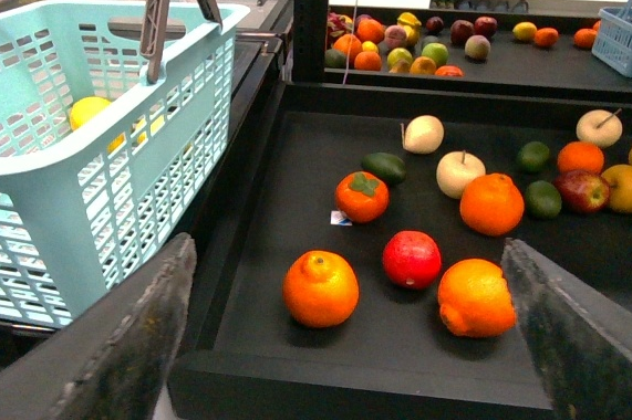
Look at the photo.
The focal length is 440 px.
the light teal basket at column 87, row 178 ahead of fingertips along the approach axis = 161 mm
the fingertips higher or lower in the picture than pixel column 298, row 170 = lower
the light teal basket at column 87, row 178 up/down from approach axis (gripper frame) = down: 82 mm
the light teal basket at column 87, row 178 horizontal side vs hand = left
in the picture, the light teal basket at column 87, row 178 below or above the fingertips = above
